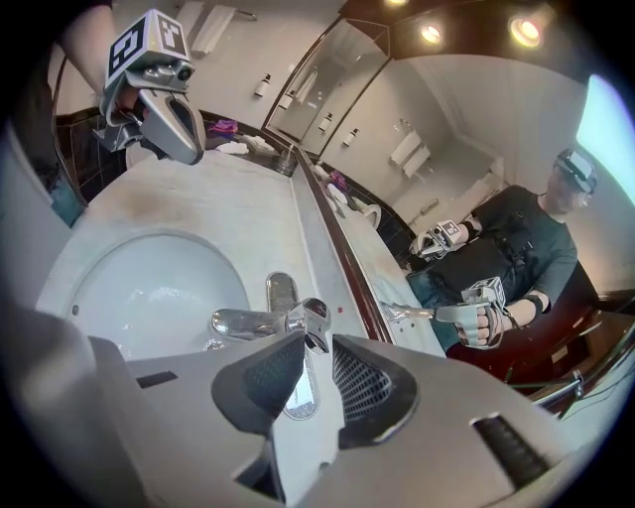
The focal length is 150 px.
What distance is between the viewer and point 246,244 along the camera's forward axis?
0.325 m

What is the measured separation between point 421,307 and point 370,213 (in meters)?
1.106

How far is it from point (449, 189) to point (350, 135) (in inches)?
45.33

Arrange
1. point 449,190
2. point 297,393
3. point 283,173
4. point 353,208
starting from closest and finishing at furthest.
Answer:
1. point 297,393
2. point 283,173
3. point 353,208
4. point 449,190

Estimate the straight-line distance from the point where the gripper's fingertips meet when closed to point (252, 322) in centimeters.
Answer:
9.2

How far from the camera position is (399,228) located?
166.7 centimetres

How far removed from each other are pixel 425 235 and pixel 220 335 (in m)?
0.579

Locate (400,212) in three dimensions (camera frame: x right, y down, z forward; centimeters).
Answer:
(98.6, -54.0, 165.8)

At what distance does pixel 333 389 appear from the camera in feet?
0.706

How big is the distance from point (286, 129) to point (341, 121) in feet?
1.511

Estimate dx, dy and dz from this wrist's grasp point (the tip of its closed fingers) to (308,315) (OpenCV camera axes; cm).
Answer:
(-0.7, 1.6, 6.4)

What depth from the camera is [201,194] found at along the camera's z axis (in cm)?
33.6

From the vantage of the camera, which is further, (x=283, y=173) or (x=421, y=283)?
(x=283, y=173)

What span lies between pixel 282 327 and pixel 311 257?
0.775 feet

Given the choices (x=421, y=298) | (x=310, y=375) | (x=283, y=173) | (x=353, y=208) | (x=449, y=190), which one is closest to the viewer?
(x=310, y=375)

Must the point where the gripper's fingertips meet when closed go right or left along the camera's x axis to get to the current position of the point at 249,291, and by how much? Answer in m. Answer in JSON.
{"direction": "left", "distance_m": 0.125}

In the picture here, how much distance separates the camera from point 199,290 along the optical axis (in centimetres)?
21.7

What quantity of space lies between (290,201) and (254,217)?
21.3 cm

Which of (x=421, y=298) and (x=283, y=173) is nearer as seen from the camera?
(x=421, y=298)

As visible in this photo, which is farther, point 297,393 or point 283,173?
point 283,173

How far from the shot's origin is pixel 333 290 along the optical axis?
30.1cm

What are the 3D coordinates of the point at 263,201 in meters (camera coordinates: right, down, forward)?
(-0.191, -0.187, 0.472)

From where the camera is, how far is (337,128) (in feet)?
3.318

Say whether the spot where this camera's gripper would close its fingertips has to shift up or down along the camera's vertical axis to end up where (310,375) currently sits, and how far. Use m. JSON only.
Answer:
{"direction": "down", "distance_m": 0.148}

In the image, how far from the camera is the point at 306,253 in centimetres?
41.5

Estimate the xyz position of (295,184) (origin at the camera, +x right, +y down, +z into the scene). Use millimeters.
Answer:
(-116, -345, 660)

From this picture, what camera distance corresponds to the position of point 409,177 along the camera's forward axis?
1.372m
